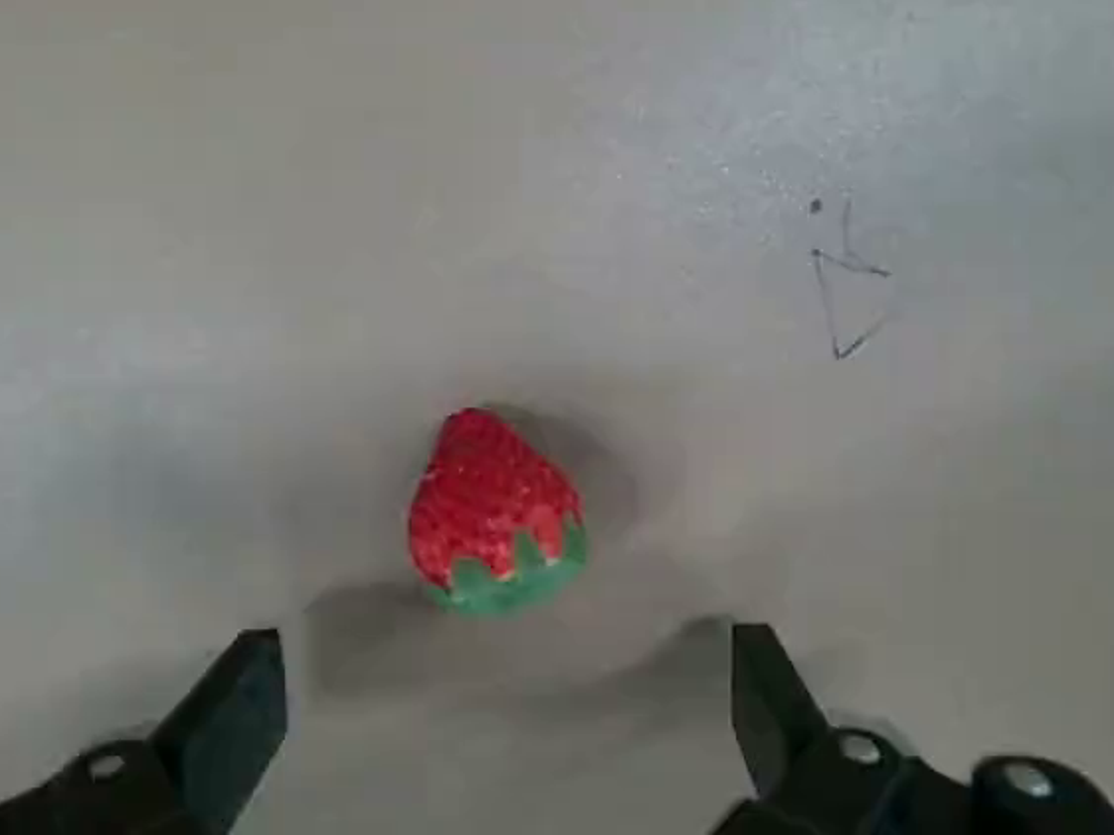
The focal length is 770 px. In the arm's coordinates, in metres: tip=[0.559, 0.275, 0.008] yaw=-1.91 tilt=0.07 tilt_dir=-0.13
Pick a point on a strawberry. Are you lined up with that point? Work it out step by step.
Strawberry: at (495, 511)
Going straight down, the gripper lands at: (514, 631)
Offset right in the image ≈ -0.002 m
Offset up in the image ≈ 0.030 m
Image right, in the arm's axes = (cos(yaw), sin(yaw)) = (cos(-1.91), sin(-1.91)) = (-0.333, -0.943)
Image up, in the arm's axes = (-sin(yaw), cos(yaw)) = (0.943, -0.333)
Move = offset right × image right + offset up × image up = -0.002 × (-0.333, -0.943) + 0.030 × (0.943, -0.333) = (0.029, -0.008) m
Target = tip + move = (0.559, 0.275) + (0.029, -0.008) = (0.588, 0.267) m
Distance to move = √(0.029² + (-0.008)²) = 0.030 m
Lined up (within 0.02 m)? 0.030 ≥ 0.02, so no
